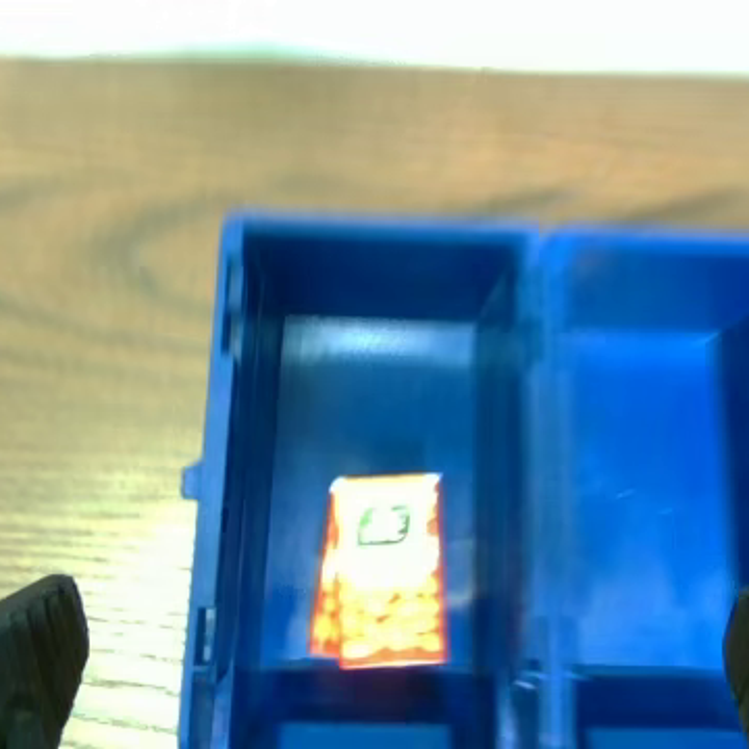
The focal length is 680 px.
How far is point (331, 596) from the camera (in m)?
0.215
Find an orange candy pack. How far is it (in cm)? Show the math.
Location: (388, 566)
Edge pixels: (372, 474), (379, 665)
Apparent span = √((379 − 372)² + (665 − 474)²) = 191 px
True span ≈ 6.0 cm
Distance from the camera = focal length × true span ÷ apparent span = 680 × 6.0 ÷ 191 = 21.4 cm
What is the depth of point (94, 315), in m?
0.284
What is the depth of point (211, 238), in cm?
29.5
